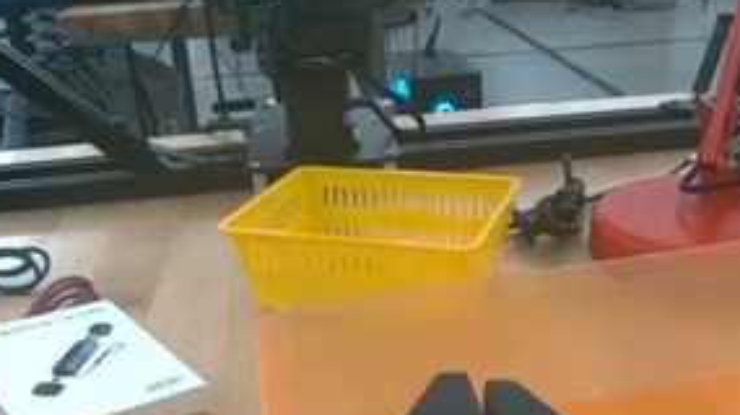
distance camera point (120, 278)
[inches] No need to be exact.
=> The camera is 22 in from point (120, 278).
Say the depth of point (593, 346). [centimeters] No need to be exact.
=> Close to 38 cm.
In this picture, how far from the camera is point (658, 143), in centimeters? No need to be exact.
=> 73 cm from the camera.
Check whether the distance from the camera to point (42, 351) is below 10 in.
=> Nope.
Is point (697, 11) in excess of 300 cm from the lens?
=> Yep.
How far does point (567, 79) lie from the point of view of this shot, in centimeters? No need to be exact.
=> The camera is 378 cm from point (567, 79).
